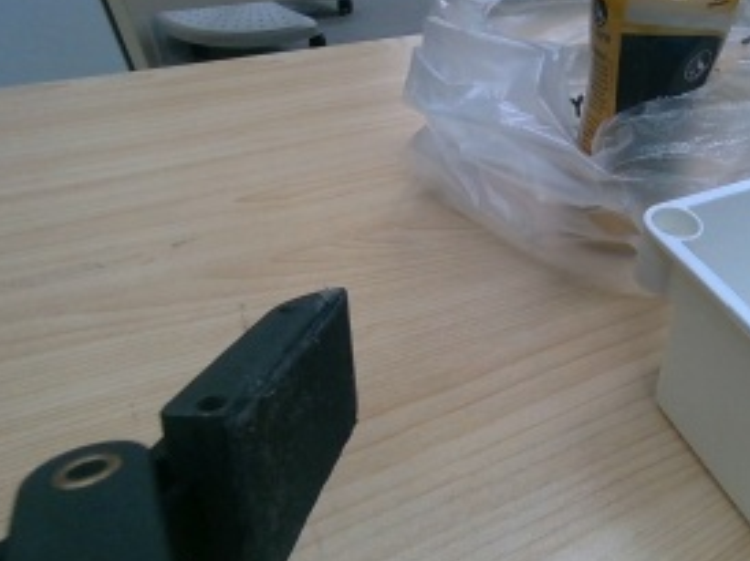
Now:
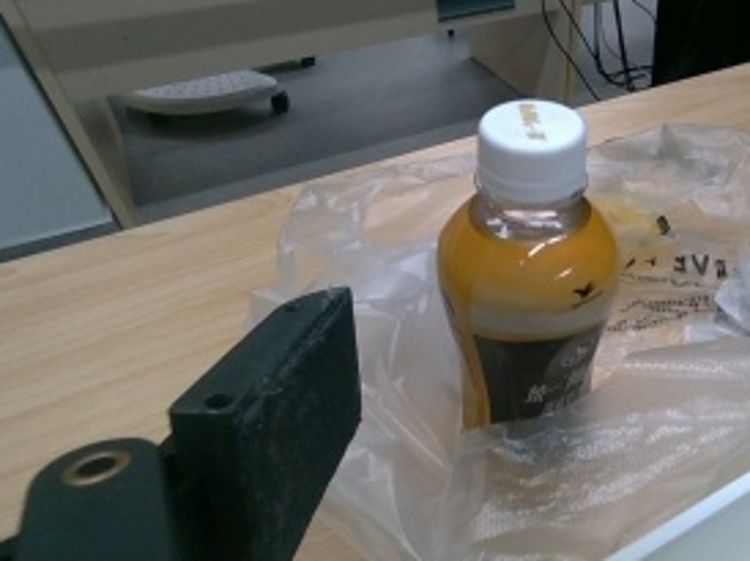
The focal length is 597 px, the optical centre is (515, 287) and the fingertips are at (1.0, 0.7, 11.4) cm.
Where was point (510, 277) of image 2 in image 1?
out of view
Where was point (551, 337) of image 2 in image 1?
[687, 34]
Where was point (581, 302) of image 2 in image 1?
[714, 3]
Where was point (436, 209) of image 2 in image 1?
[543, 29]
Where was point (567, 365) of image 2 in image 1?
[688, 78]
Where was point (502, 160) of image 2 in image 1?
out of view
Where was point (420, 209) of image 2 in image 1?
[529, 26]
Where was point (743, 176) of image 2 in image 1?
out of view
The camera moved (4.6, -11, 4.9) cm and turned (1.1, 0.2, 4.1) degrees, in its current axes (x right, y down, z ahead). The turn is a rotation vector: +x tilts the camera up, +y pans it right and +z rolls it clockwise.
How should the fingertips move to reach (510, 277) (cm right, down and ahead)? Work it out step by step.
Same point in image 1: out of view, so can't triangulate
Depth ≈ 16.8 cm
Right of the camera = (x − centre x) × depth ÷ focal length = (510 − 515) × 16.8 ÷ 597 = -0.1 cm
Down from the camera = (y − centre y) × depth ÷ focal length = (277 − 287) × 16.8 ÷ 597 = -0.3 cm
From the fingertips = (right, down, depth) − fingertips = (-0.1, -0.3, 16.8) − (1.0, 0.7, 11.4) = (-1.1, -1.0, 5.4) cm
Between the fingers? no
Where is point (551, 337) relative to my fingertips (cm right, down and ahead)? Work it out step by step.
Same point in image 1: (687, 34)
Lens distortion: small
With the camera's turn undone = (687, 34) rotated by (-1.1, -0.2, -4.1) degrees = (665, 36)
Shift in y = 36 − 337 = -301 px
Pixels from centre = 36 − 287 = -251 px
Depth = (focal length × move down − pixels from centre × move ahead) ÷ shift = (597 × (-11) − (-251) × 4.9) ÷ (-301) = (-6567 − (-1229.9)) ÷ (-301) = -5337.1 ÷ (-301) = 17.7 cm
Right of the camera = (x − centre x) × depth ÷ focal length = (551 − 515) × 17.7 ÷ 597 = 1.1 cm
Down from the camera = (y − centre y) × depth ÷ focal length = (337 − 287) × 17.7 ÷ 597 = 1.5 cm
From the fingertips = (right, down, depth) − fingertips = (1.1, 1.5, 17.7) − (1.0, 0.7, 11.4) = (0.1, 0.8, 6.3) cm
Between the fingers? no
